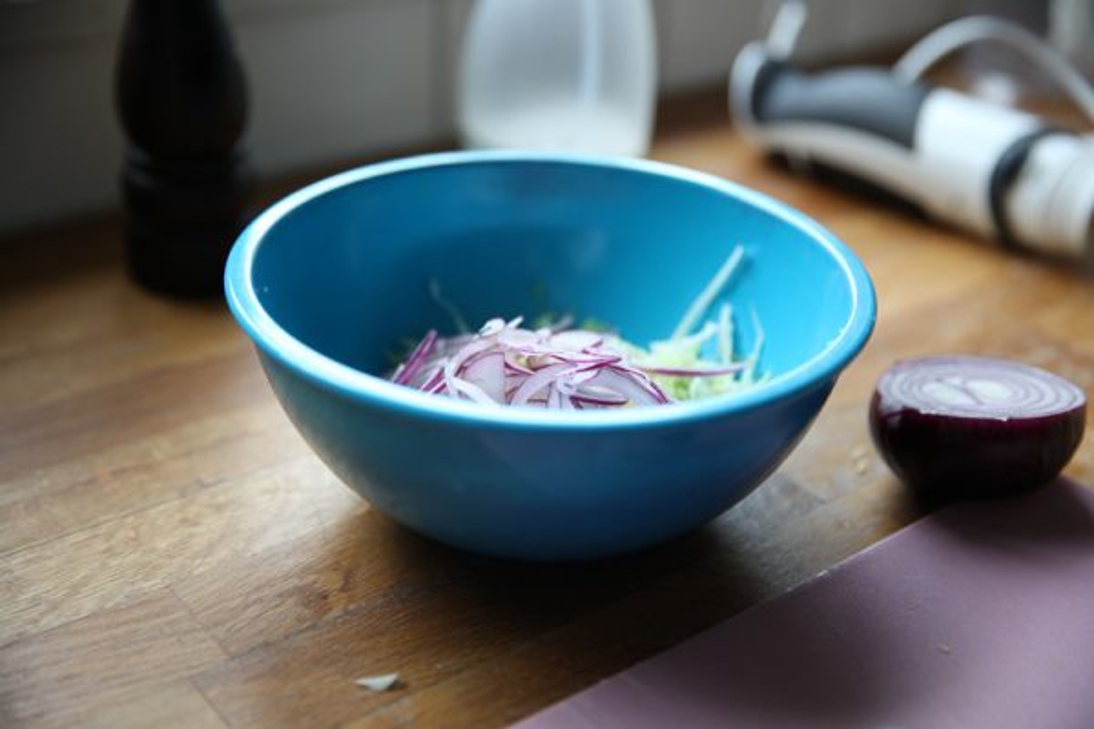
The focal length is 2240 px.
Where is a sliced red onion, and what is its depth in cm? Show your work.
Location: (567, 361)
Opposite edges: (392, 376), (761, 336)
Span in pixels = sqrt((761 - 392)^2 + (376 - 336)^2) = 371 px
True span ≈ 12.4 cm
Depth = focal length * true span / span in pixels = 2240 * 12.4 / 371 = 74.9 cm
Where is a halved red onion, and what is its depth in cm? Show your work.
Location: (974, 425)
Opposite edges: (870, 421), (1083, 427)
Span in pixels = sqrt((1083 - 870)^2 + (427 - 421)^2) = 213 px
True span ≈ 7.6 cm
Depth = focal length * true span / span in pixels = 2240 * 7.6 / 213 = 79.9 cm
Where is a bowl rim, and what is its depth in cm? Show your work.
Location: (536, 418)
Opposite edges: (225, 292), (870, 325)
Span in pixels = sqrt((870 - 225)^2 + (325 - 292)^2) = 646 px
True span ≈ 20.1 cm
Depth = focal length * true span / span in pixels = 2240 * 20.1 / 646 = 69.7 cm
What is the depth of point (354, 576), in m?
0.755
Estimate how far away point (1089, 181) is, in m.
0.985
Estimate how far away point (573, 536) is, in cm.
71.8
